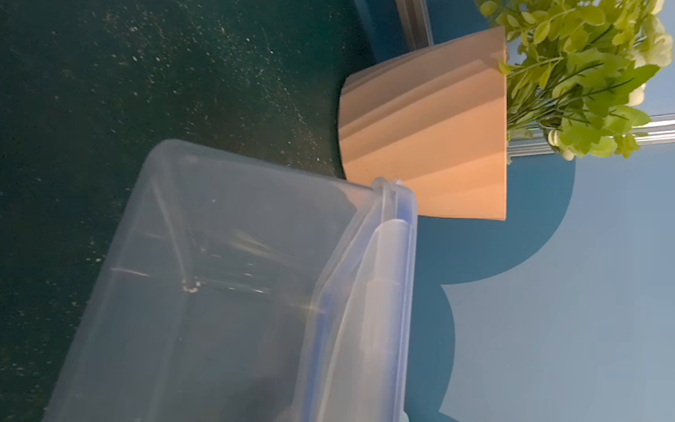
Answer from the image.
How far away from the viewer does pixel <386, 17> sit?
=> Pixel <386, 17> appears at a camera distance of 19.8 inches.
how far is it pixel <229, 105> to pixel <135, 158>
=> distance from pixel <229, 105> to pixel <135, 158> is roughly 3.2 inches
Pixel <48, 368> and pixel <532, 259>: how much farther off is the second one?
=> How much farther pixel <532, 259> is than pixel <48, 368> from the camera: 18.5 inches.
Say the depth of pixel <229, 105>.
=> The distance between the lens and pixel <229, 105> is 10.8 inches.
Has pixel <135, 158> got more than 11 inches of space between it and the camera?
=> no
